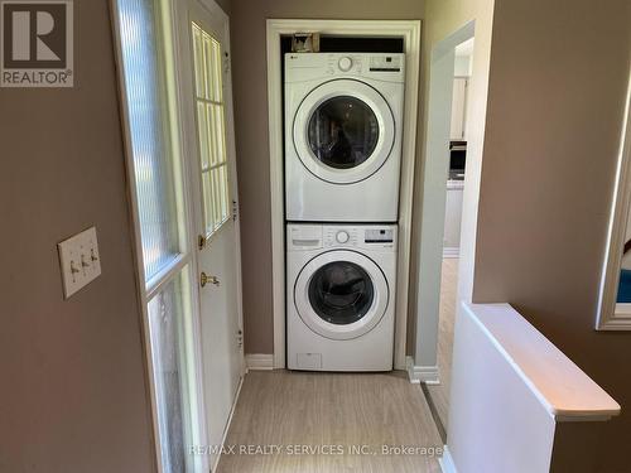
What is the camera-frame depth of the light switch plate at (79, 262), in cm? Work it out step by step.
Edges: (94, 227), (65, 298)
Actual size across the line of sight: about 15.1 cm
Size in pixels = sqrt((94 - 65)^2 + (298 - 227)^2) = 77 px
Focal length: about 470 px
Depth = focal length * actual size / size in pixels = 470 * 15.1 / 77 = 92.2 cm
